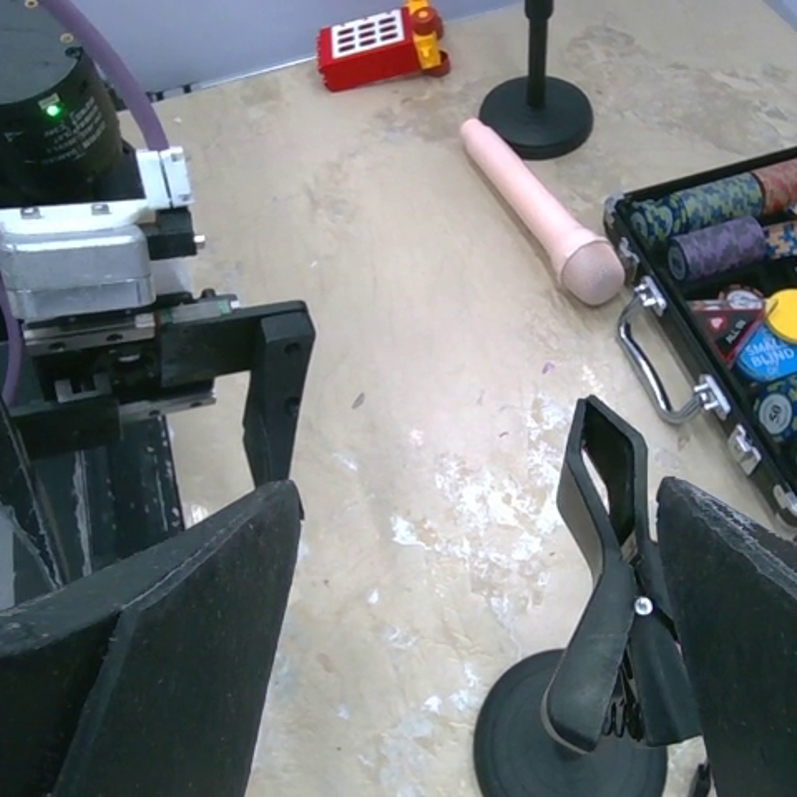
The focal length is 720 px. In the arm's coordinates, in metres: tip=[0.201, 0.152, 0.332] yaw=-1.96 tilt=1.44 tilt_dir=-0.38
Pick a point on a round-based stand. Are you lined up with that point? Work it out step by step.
Round-based stand: at (523, 764)
Going straight down, the gripper lands at: (500, 781)
Offset right in the image ≈ 0.013 m
Offset up in the image ≈ 0.007 m
Image right, in the arm's axes = (cos(yaw), sin(yaw)) = (cos(-1.96), sin(-1.96)) = (-0.379, -0.925)
Image up, in the arm's axes = (-sin(yaw), cos(yaw)) = (0.925, -0.379)
Move = offset right × image right + offset up × image up = 0.013 × (-0.379, -0.925) + 0.007 × (0.925, -0.379) = (0.002, -0.015) m
Goal = tip + move = (0.201, 0.152) + (0.002, -0.015) = (0.203, 0.137) m
Distance to move = √(0.002² + (-0.015)²) = 0.015 m
Lined up (within 0.02 m)? 0.015 < 0.02, so yes
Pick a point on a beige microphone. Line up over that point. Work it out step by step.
Beige microphone: at (588, 266)
Going straight down, the gripper lands at: (500, 781)
Offset right in the image ≈ 0.073 m
Offset up in the image ≈ 0.341 m
Image right, in the arm's axes = (cos(yaw), sin(yaw)) = (cos(-1.96), sin(-1.96)) = (-0.379, -0.925)
Image up, in the arm's axes = (-sin(yaw), cos(yaw)) = (0.925, -0.379)
Move = offset right × image right + offset up × image up = 0.073 × (-0.379, -0.925) + 0.341 × (0.925, -0.379) = (0.288, -0.197) m
Goal = tip + move = (0.201, 0.152) + (0.288, -0.197) = (0.489, -0.045) m
Distance to move = √(0.288² + (-0.197)²) = 0.349 m
Lined up before the move (within 0.02 m)? 0.349 ≥ 0.02, so no
